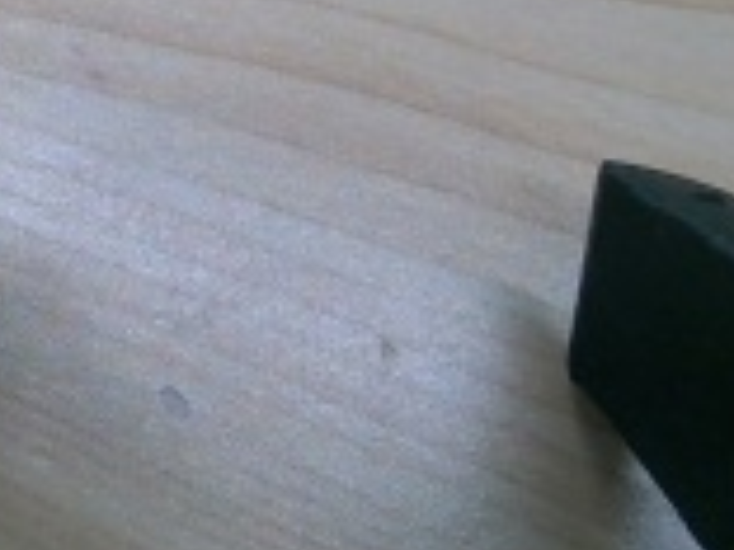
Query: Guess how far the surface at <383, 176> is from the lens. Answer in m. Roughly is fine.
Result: 0.12 m.
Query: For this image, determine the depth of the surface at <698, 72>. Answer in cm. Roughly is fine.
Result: 13 cm.
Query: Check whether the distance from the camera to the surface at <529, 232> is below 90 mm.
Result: Nope.
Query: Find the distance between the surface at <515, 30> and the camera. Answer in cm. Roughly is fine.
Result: 13 cm.
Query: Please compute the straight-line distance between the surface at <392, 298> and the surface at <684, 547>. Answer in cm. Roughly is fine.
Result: 4 cm.
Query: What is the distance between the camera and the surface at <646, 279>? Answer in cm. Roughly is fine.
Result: 9 cm.
